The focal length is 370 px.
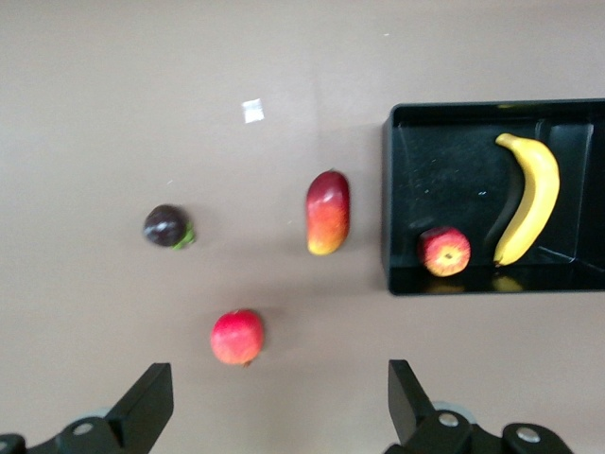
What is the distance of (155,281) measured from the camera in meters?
0.580

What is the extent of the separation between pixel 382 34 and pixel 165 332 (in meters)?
0.560

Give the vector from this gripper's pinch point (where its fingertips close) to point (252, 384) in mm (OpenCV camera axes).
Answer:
(-78, 195, 449)

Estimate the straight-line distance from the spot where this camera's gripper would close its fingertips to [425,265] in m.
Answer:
0.401

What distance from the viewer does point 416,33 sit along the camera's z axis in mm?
505

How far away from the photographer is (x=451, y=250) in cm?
50.2

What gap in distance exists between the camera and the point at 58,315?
1.951 feet

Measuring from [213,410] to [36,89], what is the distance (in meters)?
0.570

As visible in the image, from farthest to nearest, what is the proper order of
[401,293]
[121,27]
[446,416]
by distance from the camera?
[121,27] → [401,293] → [446,416]

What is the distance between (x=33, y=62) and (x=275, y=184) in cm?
38.5

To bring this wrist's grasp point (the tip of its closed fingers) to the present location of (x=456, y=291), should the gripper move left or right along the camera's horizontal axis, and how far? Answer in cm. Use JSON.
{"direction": "right", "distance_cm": 20.5}

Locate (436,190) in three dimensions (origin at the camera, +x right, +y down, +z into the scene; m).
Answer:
(0.196, -0.061, 0.549)

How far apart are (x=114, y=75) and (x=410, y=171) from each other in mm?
451

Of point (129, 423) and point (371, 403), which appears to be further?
point (371, 403)

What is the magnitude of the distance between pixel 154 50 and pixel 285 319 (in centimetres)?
44.2

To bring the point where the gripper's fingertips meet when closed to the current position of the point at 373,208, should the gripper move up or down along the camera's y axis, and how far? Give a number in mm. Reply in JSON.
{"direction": "up", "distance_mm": 96}

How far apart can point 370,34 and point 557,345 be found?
0.567 meters

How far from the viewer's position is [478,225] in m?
0.559

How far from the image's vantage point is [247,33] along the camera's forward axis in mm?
508

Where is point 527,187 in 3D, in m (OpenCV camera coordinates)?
(0.319, -0.062, 0.522)

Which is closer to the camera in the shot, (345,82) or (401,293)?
(401,293)

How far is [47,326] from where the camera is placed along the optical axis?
599mm

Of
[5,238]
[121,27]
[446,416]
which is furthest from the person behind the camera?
[5,238]

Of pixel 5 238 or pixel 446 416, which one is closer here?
pixel 446 416

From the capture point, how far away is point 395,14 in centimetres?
50.1

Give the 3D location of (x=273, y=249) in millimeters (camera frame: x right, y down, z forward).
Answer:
(-49, 28, 565)

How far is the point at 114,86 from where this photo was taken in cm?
52.4
